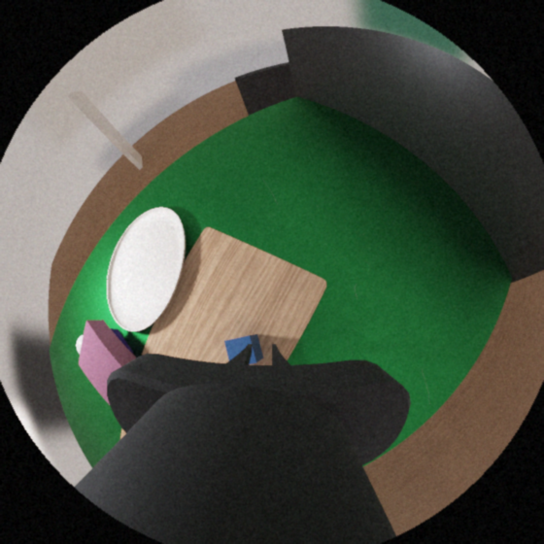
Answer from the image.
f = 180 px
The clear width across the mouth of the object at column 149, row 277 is 244 mm.
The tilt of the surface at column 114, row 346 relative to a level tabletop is 90°.
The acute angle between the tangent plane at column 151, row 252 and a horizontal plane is 0°.
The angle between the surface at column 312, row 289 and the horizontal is 0°.
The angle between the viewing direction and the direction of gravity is 20°.
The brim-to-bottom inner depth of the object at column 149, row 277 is 15 mm.
